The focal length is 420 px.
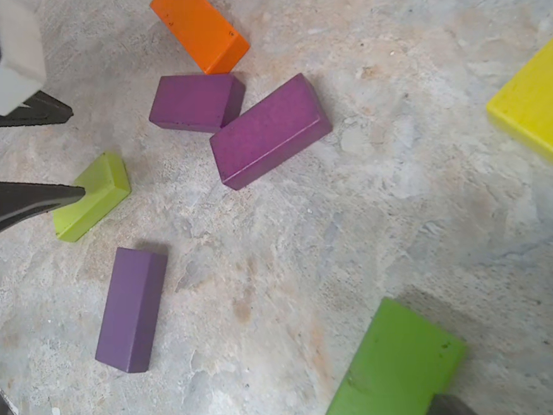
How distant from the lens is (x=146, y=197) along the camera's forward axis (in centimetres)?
26.8

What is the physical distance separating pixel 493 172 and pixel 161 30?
0.234 metres

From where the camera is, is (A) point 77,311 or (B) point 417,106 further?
(A) point 77,311

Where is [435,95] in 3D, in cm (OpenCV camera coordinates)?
(6.7, -4.6, 19.4)

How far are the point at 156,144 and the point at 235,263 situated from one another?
100 mm

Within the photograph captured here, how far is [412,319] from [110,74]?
0.271 m

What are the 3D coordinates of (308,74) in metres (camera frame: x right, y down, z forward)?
(0.015, -0.067, 0.229)

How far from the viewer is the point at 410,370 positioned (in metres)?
0.166

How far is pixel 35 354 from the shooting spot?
0.290 metres

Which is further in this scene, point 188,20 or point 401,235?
point 188,20

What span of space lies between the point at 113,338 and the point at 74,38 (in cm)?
26.3

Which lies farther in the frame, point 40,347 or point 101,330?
point 40,347

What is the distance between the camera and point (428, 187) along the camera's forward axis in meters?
0.188

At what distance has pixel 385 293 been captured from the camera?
18.8 centimetres

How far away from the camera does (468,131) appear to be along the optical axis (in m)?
0.185

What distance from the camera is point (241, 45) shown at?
24.6cm

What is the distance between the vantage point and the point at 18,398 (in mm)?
288

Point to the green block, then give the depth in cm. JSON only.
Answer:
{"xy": [383, 399], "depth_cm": 16.8}
